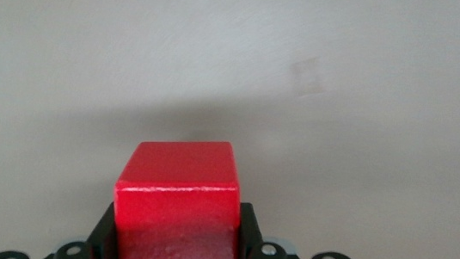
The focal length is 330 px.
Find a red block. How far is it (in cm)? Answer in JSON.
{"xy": [176, 188], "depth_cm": 12.5}
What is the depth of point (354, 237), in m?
0.275
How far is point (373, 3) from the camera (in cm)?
26.7
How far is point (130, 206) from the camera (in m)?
0.126
